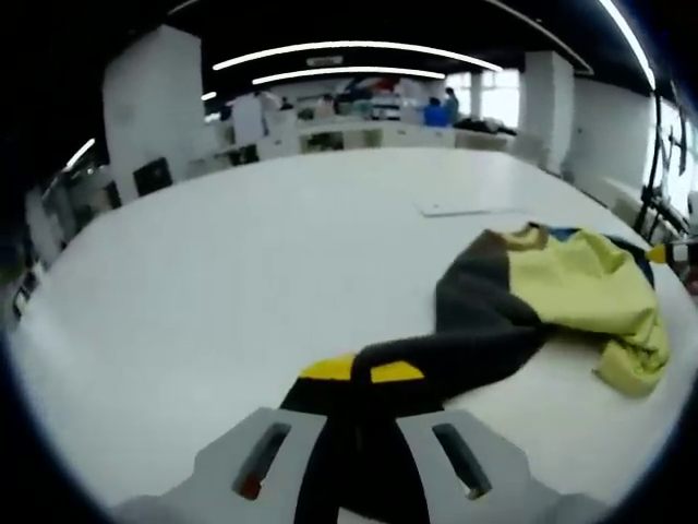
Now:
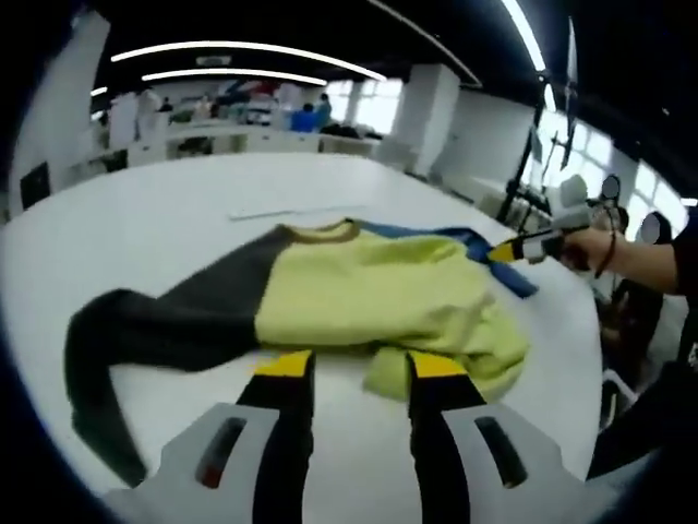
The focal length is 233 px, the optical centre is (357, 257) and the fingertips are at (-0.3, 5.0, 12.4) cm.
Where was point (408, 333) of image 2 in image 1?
[626, 331]
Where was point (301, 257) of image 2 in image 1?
[523, 265]
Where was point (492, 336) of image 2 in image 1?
[658, 337]
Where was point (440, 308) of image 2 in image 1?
[644, 310]
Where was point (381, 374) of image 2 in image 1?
[607, 363]
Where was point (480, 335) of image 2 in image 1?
[653, 335]
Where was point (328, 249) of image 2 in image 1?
[536, 256]
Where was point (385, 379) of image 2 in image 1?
[610, 368]
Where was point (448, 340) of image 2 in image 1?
[642, 337]
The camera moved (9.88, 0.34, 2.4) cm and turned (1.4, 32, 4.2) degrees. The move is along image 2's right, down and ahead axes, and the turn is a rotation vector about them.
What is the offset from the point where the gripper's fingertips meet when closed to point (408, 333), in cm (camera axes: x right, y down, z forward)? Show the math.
Match in image 1: (626, 331)
Lens distortion: too large to triangulate
Depth ≈ 16.0 cm
Right of the camera ≈ 3.7 cm
Down from the camera ≈ 5.6 cm
Offset = (right, down, depth) - fingertips = (3.7, 5.6, 16.0) - (-0.3, 5.0, 12.4) = (4.0, 0.6, 3.6) cm
Is that point where the fingertips would close? no
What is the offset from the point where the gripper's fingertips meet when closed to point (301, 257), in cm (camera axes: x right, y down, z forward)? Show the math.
Match in image 1: (523, 265)
Lens distortion: too large to triangulate
Depth ≈ 25.8 cm
Right of the camera ≈ -6.4 cm
Down from the camera ≈ 0.0 cm
Offset = (right, down, depth) - fingertips = (-6.4, 0.0, 25.8) - (-0.3, 5.0, 12.4) = (-6.1, -5.0, 13.4) cm
Is that point where the fingertips would close? no
